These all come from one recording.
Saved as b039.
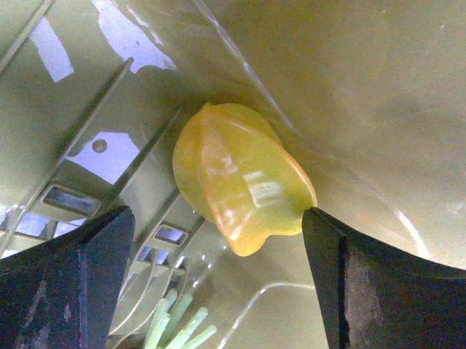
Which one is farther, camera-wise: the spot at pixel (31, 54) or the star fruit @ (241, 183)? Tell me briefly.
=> The star fruit @ (241, 183), it's more distant.
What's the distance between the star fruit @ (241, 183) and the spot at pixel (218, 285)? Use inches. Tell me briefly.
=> Roughly 4.5 inches.
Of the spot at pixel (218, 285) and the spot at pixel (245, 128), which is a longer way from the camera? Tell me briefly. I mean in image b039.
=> The spot at pixel (218, 285), by depth.
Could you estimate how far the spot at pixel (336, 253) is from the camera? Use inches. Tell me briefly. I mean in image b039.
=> Approximately 3.9 inches.
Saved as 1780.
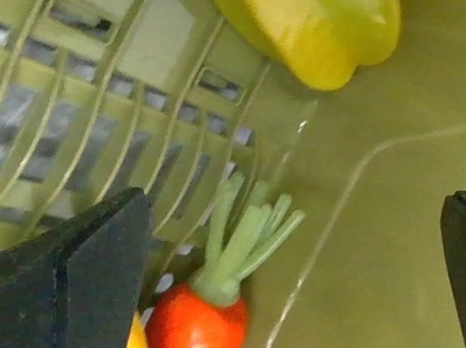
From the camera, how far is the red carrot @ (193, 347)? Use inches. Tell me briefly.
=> Close to 9.8 inches.
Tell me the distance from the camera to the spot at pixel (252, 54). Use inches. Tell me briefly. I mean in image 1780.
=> 9.8 inches.
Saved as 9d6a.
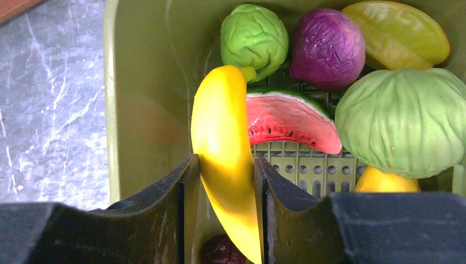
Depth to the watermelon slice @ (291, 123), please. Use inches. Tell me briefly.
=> Looks like 9.4 inches.
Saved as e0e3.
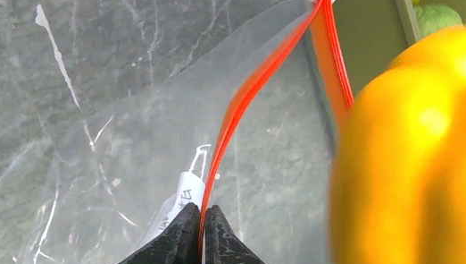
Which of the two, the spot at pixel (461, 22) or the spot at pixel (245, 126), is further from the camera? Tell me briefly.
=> The spot at pixel (461, 22) is farther.
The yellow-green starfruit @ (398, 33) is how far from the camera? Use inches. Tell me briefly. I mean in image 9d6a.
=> Somewhere near 7.9 inches.
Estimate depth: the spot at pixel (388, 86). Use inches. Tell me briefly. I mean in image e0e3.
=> Somewhere near 3.5 inches.
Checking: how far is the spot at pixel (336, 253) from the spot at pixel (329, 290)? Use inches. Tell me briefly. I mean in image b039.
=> About 0.7 inches apart.
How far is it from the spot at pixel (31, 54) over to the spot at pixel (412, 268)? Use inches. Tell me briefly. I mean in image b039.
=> Best guess: 4.9 inches.
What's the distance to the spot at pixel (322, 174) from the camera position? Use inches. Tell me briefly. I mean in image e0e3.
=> It's 20.3 inches away.
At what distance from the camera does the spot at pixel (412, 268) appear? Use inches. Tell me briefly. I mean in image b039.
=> The spot at pixel (412, 268) sits about 2.8 inches away.
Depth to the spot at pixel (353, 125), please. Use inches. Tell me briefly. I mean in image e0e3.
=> Close to 3.7 inches.
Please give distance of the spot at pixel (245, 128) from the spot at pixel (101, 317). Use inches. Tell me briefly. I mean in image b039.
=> Approximately 3.4 inches.
